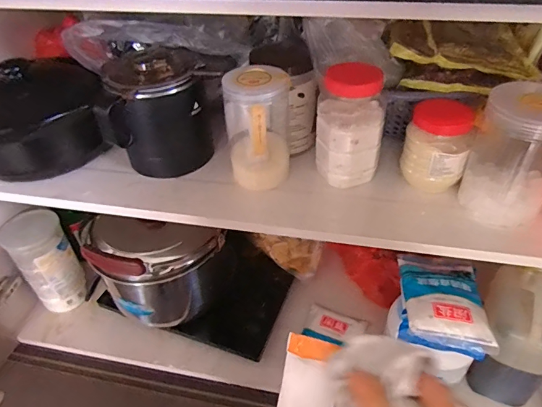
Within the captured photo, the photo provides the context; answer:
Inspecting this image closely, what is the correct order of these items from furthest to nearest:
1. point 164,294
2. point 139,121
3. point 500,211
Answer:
point 164,294 → point 139,121 → point 500,211

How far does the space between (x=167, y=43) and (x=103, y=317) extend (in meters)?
0.550

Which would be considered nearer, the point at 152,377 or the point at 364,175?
the point at 364,175

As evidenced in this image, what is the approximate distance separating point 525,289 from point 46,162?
28.88 inches

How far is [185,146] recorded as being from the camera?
58.4 cm

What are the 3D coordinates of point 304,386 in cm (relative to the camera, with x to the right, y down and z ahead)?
(2.4, 13.2, 29.1)

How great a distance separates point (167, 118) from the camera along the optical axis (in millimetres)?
554

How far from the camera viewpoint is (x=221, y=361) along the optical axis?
0.758 meters

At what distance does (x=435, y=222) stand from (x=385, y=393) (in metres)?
0.385

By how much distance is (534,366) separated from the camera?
1.863 feet

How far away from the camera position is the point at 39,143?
1.823ft

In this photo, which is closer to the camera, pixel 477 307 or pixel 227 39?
pixel 477 307

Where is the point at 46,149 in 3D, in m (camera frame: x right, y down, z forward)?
(-0.315, -0.076, 0.570)

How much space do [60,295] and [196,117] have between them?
0.501 metres

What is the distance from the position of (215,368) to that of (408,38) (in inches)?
25.21

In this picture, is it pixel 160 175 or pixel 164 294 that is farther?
pixel 164 294

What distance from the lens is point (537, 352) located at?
1.816ft

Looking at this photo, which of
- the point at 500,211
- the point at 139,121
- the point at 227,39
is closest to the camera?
the point at 500,211

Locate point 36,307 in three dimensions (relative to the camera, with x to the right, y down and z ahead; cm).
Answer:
(-48.0, 21.3, 83.3)

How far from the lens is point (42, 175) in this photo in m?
0.599

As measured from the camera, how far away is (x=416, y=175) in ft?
1.792

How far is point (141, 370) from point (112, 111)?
0.504 metres

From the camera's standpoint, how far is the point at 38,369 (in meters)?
0.834
